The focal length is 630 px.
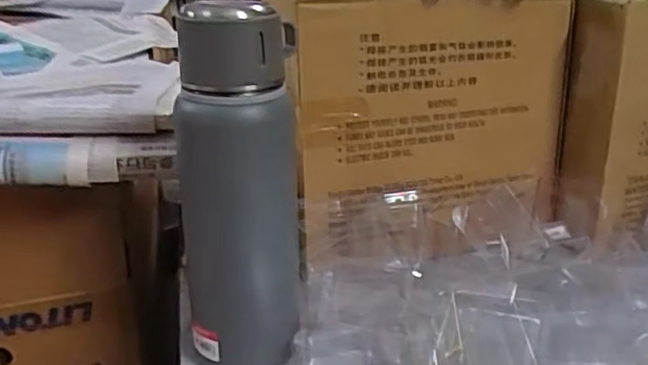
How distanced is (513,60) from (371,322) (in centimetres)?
28.7

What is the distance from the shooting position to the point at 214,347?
0.502 meters

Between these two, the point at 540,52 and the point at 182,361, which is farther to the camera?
the point at 540,52

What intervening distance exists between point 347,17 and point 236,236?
206 mm

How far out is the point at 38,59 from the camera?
0.912 metres

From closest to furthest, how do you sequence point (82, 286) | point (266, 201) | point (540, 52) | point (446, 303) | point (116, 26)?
point (266, 201), point (446, 303), point (540, 52), point (82, 286), point (116, 26)

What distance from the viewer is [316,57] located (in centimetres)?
53.8

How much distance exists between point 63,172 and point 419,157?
0.304 m

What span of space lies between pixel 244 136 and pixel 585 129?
0.361m

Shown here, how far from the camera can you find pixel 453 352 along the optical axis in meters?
0.484

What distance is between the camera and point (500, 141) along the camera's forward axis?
62.5 cm

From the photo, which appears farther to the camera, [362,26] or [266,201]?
[362,26]

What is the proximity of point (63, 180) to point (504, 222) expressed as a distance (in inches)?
16.08

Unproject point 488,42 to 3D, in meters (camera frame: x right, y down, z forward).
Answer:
(0.158, -0.135, 0.581)

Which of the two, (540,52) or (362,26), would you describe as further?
(540,52)

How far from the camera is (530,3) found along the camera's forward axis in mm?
579

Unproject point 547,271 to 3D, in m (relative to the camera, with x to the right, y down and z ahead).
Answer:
(0.205, 0.082, 0.558)

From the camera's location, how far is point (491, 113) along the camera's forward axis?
0.613m

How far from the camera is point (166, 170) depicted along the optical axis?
54.4 cm

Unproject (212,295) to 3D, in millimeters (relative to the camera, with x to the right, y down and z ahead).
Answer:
(-79, 82, 489)

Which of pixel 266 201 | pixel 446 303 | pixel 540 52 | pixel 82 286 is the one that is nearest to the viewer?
pixel 266 201

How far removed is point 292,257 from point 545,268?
0.240m

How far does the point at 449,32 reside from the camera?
1.842ft
